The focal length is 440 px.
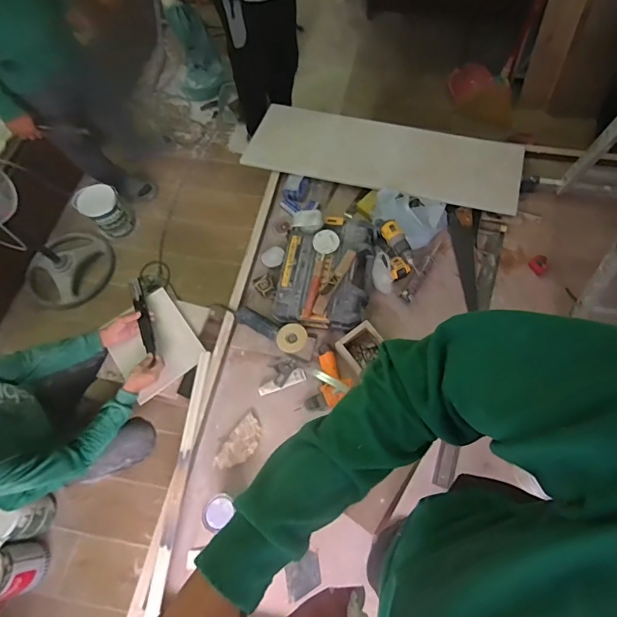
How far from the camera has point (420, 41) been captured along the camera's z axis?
2202 mm

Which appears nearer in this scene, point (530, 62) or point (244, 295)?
point (244, 295)

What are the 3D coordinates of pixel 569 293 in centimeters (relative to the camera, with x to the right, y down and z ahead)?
(98.3, -5.8, 151.9)

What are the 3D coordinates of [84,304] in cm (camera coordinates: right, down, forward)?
(-104.7, -2.5, 224.9)

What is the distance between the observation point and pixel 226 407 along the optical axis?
154.2cm

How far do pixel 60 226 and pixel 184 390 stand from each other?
3.650 feet

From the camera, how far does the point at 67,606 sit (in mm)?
1768

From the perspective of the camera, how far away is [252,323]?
1.599 m

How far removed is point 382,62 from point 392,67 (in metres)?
0.070

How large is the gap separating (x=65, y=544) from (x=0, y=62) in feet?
5.774

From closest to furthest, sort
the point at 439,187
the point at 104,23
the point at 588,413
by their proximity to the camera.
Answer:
1. the point at 588,413
2. the point at 439,187
3. the point at 104,23

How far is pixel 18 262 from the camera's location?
2098 mm

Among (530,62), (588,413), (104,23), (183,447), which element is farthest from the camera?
(104,23)

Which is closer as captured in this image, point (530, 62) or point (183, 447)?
point (183, 447)

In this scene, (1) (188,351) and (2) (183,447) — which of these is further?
(1) (188,351)

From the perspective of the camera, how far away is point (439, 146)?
1.610 meters

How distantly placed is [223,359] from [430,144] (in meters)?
1.113

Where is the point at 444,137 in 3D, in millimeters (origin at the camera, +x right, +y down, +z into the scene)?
(531, -664, 1610)

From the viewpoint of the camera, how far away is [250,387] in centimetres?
154.5

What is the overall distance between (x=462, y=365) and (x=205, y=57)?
2.617 m

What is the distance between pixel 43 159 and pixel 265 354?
1.534 metres

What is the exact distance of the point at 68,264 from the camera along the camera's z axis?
220.8cm

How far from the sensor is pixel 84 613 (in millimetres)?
1778
